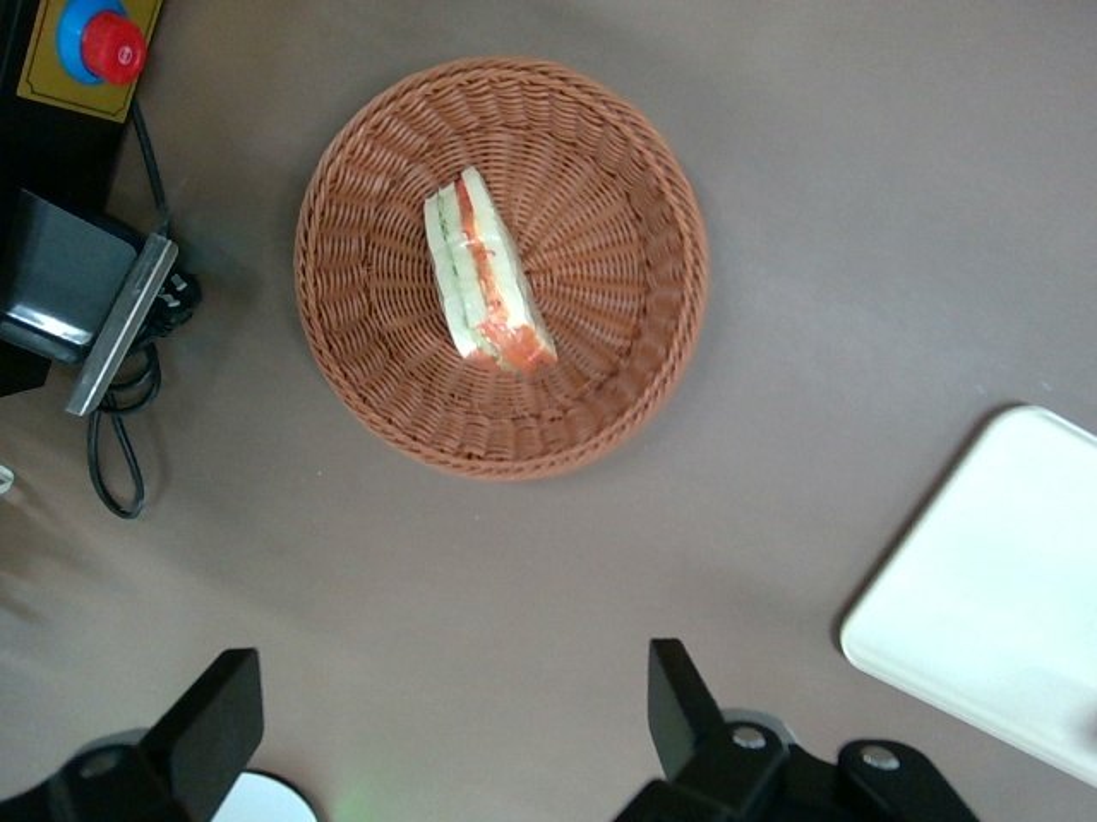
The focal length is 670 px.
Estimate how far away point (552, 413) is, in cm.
53.1
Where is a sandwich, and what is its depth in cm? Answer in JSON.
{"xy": [485, 273], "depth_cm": 42.1}
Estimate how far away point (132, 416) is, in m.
0.568
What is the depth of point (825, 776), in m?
0.109
